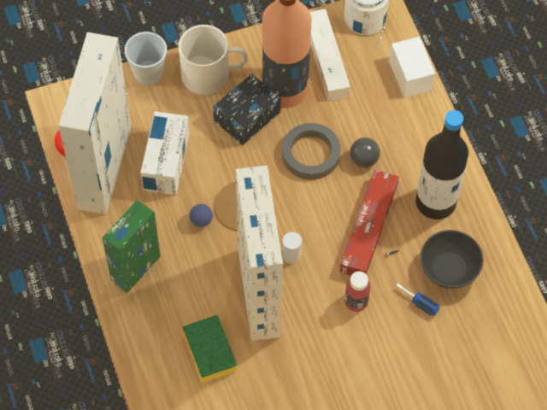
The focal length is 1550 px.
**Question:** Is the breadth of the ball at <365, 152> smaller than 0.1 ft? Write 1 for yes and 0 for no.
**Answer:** 0

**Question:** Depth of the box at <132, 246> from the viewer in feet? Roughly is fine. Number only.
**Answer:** 9

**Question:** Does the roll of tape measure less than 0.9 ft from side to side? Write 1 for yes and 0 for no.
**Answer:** 1

